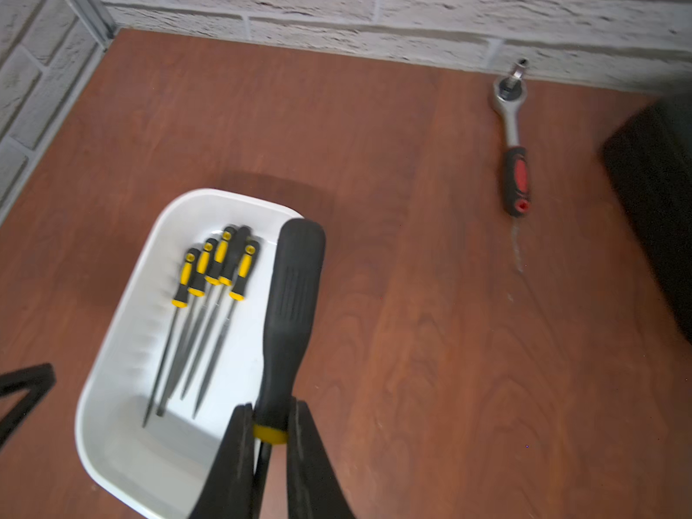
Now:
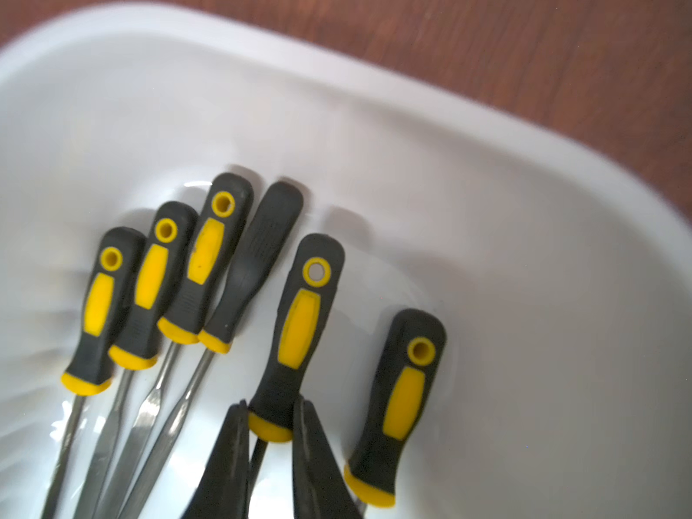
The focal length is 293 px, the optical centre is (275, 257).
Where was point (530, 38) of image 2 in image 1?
[329, 176]
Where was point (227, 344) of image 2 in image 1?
[235, 277]
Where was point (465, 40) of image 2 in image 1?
[309, 178]
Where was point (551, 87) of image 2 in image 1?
[337, 189]
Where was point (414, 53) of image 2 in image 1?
[294, 183]
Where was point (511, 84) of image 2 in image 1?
[324, 190]
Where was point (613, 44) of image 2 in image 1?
[354, 175]
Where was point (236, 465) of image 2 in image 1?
on the gripper
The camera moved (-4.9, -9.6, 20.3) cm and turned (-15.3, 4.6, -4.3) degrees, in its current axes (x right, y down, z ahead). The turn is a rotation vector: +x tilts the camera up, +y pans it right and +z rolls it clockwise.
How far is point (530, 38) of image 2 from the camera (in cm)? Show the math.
Same point in image 1: (329, 176)
Lens distortion: small, but non-square pixels can throw off triangulation
Depth ≈ 11.0 cm
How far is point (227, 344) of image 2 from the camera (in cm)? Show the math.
Same point in image 1: (235, 277)
Lens distortion: small
Corrected for the turn = (235, 277) rotated by (15.3, -4.6, 4.3) degrees = (211, 194)
Parallax in y = 194 − 344 = -150 px
Pixels from centre = 194 − 257 = -63 px
Depth = (focal length × move down − pixels from centre × move ahead) / parallax = (293 × (-9.6) − (-63) × 20.3) / (-150) = (-2812.8 − (-1278.9)) / (-150) = -1533.9 / (-150) = 10.2 cm
